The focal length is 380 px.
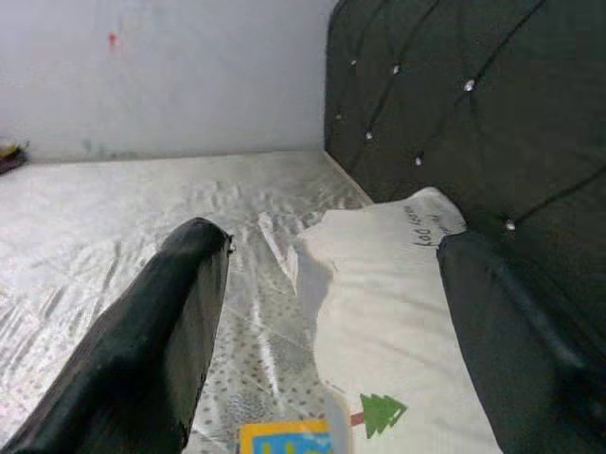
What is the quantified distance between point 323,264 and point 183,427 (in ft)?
1.654

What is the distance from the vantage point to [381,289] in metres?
0.474

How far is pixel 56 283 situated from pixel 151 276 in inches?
31.43

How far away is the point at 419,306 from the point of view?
437mm

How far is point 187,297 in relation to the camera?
0.069 meters

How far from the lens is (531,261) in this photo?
1.813 ft

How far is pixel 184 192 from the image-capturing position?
1099mm

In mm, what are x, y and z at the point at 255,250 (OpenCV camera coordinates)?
(-106, 56, 841)

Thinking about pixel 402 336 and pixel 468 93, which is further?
pixel 468 93

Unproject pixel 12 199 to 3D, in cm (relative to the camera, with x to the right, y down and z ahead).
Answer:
(-79.8, -7.1, 104.9)

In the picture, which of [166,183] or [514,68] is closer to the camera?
[514,68]

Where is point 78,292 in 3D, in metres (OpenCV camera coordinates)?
(-0.416, 0.125, 0.705)

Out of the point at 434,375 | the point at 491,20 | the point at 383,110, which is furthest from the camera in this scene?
the point at 383,110

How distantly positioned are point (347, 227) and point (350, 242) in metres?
0.057

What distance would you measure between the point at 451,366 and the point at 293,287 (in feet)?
1.300

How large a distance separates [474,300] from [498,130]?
58.5cm

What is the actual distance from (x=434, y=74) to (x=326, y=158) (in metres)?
0.634

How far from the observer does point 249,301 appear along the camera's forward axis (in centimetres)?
69.3

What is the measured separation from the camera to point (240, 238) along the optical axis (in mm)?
880

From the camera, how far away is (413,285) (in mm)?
467

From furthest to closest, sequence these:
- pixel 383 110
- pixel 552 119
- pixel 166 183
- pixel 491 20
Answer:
pixel 166 183 > pixel 383 110 > pixel 491 20 > pixel 552 119

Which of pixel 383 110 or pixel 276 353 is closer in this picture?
pixel 276 353

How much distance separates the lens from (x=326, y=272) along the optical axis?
557mm
